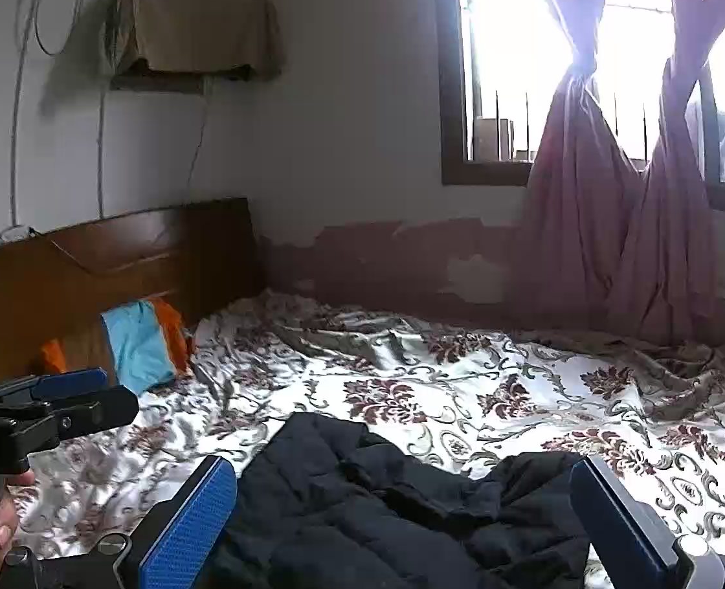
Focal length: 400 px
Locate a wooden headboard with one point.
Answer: (119,272)
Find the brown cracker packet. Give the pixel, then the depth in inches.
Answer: Can't see any brown cracker packet
